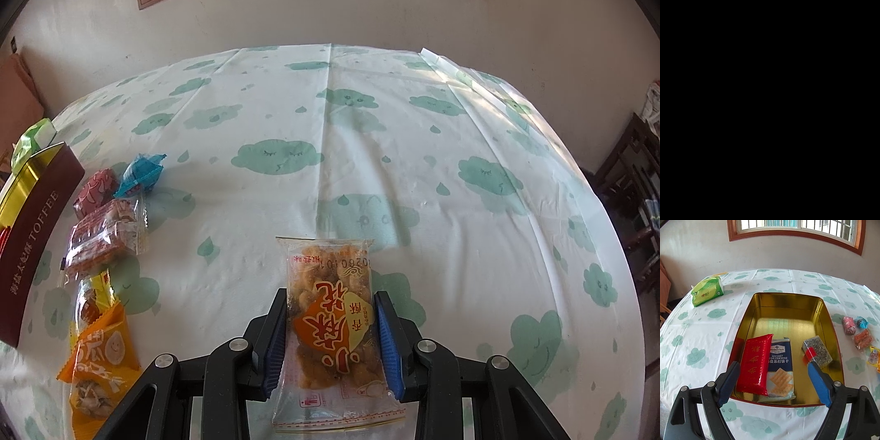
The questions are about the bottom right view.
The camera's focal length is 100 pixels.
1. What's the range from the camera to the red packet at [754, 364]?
Looks like 0.166 m.
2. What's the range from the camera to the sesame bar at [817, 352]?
Looks like 0.170 m.
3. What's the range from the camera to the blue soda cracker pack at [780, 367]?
Looks like 0.169 m.
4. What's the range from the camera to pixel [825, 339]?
Looks like 0.212 m.
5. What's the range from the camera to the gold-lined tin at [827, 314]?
Looks like 0.202 m.
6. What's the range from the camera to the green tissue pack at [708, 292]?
Looks like 0.323 m.
